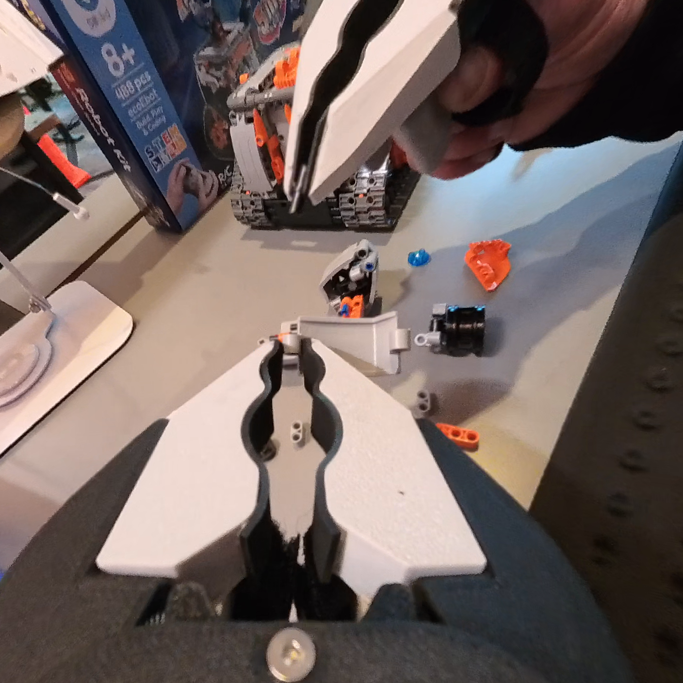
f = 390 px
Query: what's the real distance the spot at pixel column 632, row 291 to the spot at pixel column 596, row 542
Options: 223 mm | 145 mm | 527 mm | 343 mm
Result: 145 mm
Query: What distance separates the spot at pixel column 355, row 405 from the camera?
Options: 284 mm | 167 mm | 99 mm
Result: 99 mm
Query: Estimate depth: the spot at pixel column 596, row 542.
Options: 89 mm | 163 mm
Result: 163 mm
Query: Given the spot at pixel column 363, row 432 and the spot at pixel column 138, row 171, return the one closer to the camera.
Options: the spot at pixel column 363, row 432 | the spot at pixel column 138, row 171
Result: the spot at pixel column 363, row 432
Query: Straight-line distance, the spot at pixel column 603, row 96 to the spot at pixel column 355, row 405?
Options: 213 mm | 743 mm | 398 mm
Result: 213 mm
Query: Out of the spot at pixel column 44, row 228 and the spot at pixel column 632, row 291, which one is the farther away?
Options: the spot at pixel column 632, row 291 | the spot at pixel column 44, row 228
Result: the spot at pixel column 44, row 228
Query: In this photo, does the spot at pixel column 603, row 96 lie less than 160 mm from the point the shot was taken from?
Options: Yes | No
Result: No
